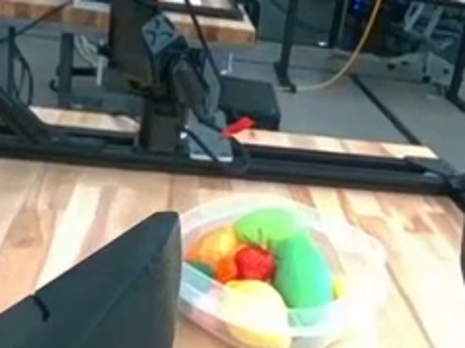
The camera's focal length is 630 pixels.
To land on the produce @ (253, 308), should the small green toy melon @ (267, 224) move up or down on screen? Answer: down
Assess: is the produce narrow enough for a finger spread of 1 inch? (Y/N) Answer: N
